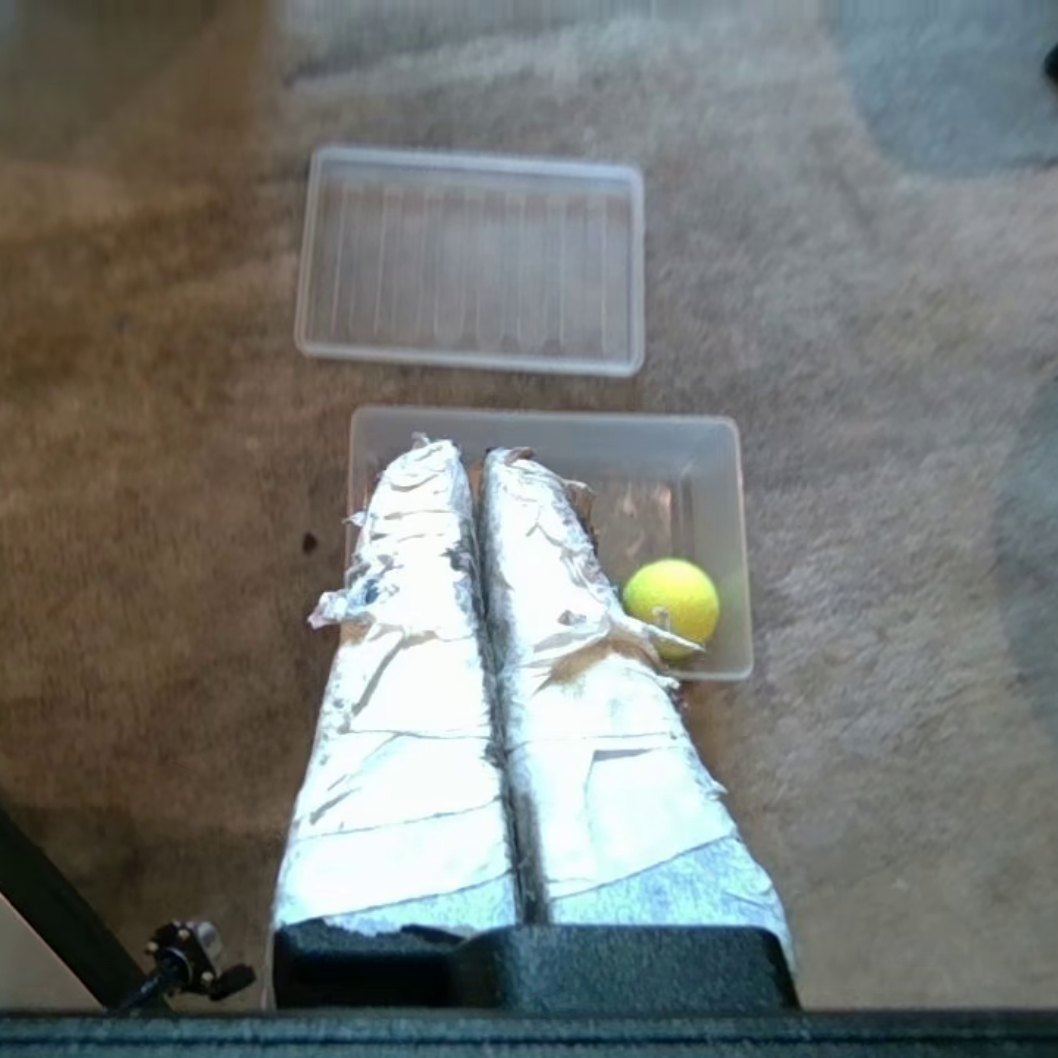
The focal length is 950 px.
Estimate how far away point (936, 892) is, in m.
0.655
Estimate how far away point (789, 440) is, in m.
0.731
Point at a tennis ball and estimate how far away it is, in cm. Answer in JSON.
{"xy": [670, 597], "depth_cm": 63.8}
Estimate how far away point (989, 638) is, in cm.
69.8
